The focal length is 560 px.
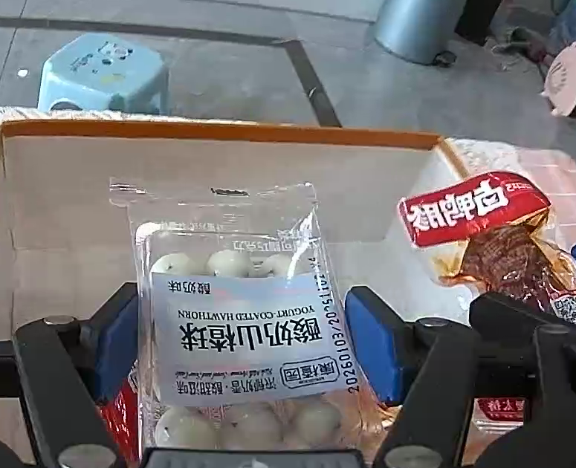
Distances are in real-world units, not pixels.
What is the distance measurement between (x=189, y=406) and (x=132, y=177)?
0.718ft

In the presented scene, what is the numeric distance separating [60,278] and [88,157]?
88 mm

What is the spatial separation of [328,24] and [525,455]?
1740 mm

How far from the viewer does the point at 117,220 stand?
0.347m

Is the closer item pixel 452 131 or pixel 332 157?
pixel 332 157

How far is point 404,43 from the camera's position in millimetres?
1612

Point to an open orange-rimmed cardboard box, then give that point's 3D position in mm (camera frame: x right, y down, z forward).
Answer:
(221, 133), at (-39, -59, 318)

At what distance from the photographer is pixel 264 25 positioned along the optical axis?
1.538 m

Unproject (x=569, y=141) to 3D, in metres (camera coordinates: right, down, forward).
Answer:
(0.919, -0.276, 1.617)

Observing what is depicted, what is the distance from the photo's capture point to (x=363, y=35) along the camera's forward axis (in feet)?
5.472

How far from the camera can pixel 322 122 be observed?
4.235 ft

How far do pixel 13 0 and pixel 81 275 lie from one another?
1.309m

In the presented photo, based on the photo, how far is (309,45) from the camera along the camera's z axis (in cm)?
152.6

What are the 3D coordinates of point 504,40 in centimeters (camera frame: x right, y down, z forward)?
(86.6, -73.9, 197.4)

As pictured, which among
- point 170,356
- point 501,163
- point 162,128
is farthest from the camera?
point 501,163

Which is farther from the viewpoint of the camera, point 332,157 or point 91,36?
point 91,36

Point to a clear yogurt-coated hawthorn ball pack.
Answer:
(232, 310)

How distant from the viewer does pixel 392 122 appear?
1372mm

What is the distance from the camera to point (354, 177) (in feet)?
1.242
